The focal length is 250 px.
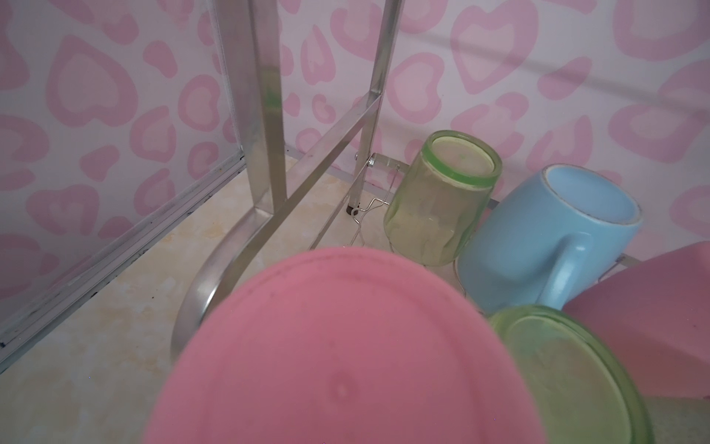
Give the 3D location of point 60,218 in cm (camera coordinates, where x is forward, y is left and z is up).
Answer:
(25.1, 28.9, 0.4)

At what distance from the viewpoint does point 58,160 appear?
9.19 inches

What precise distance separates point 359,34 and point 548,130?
226 millimetres

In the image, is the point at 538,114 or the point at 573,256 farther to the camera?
the point at 538,114

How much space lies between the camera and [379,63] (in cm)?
20.4

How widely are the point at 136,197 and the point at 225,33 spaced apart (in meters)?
0.336

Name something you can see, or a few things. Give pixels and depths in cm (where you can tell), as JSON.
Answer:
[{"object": "handle", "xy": [565, 271], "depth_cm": 14.8}, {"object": "round pink plastic cup", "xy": [345, 346]}]

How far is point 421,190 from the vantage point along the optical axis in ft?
0.657

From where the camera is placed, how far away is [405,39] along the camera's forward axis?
0.874 ft

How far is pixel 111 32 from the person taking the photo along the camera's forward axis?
23.2 centimetres

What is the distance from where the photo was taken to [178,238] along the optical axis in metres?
0.275

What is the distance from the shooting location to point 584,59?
0.219m

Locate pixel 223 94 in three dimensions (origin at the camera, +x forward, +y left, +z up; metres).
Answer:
(0.369, 0.181, 0.177)

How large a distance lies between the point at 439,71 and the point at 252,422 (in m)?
0.316

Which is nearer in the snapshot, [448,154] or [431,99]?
[448,154]

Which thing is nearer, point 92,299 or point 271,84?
point 271,84

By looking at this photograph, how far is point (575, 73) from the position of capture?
0.743 ft

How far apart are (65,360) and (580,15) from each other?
493mm
